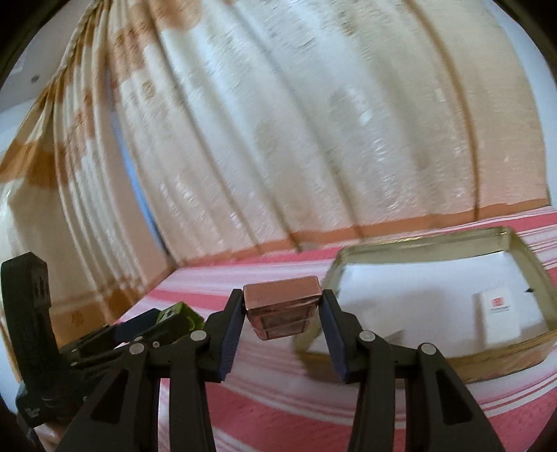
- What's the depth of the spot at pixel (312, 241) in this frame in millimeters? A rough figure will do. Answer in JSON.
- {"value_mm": 497}
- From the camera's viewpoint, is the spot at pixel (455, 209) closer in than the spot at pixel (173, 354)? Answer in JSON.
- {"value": false}
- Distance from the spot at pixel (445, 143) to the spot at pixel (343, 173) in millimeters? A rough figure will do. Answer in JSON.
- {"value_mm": 217}
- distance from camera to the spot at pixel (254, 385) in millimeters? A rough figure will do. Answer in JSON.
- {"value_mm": 205}
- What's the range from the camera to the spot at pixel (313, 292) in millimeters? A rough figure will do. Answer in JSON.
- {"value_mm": 113}
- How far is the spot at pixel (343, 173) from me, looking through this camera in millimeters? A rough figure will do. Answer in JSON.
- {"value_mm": 393}
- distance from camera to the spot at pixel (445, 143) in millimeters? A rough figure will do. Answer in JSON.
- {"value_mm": 270}
